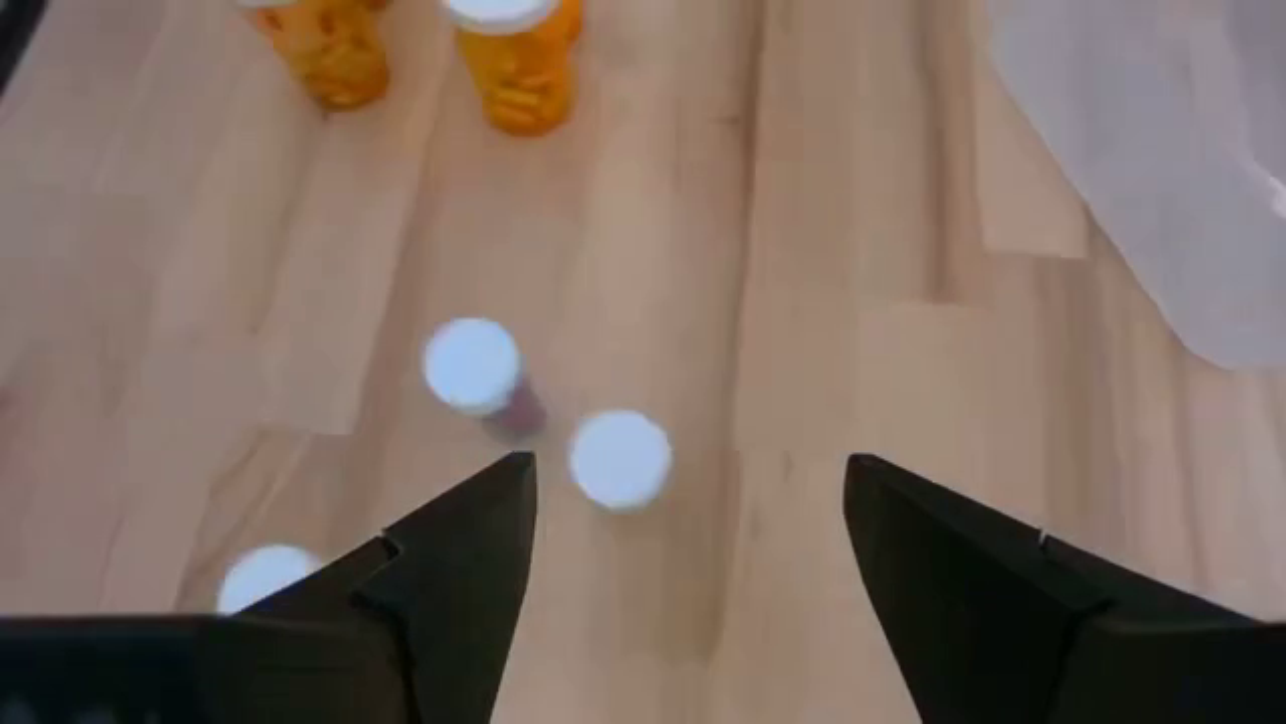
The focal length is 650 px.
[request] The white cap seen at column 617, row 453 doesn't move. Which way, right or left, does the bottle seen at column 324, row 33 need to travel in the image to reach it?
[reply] Right
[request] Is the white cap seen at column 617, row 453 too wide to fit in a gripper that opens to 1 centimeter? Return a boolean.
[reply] True
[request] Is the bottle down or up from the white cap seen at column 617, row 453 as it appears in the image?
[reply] Up
